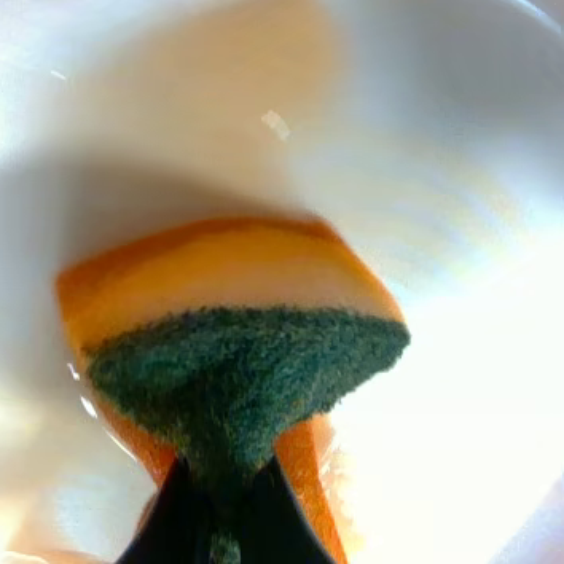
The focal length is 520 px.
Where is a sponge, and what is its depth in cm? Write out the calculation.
Location: (235, 319)
Edge pixels: (62, 314), (341, 395)
Span in pixels = sqrt((341 - 62)^2 + (395 - 314)^2) = 291 px
Actual span ≈ 5.1 cm
Depth = focal length * actual span / span in pixels = 520 * 5.1 / 291 = 9.1 cm
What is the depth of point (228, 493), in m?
0.079
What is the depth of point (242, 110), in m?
0.085
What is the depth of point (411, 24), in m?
0.088
